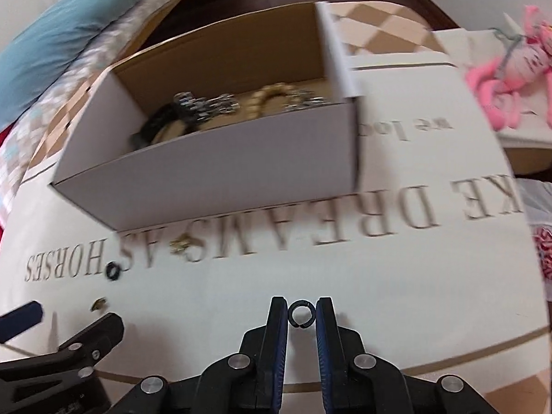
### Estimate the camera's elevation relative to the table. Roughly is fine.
15 cm

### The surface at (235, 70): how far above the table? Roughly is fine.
3 cm

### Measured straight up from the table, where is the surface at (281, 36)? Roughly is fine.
5 cm

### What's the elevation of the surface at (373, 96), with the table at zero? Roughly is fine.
0 cm

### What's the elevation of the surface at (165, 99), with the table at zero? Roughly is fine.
2 cm

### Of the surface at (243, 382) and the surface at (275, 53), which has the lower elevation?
the surface at (275, 53)

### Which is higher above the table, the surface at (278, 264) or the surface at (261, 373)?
the surface at (261, 373)

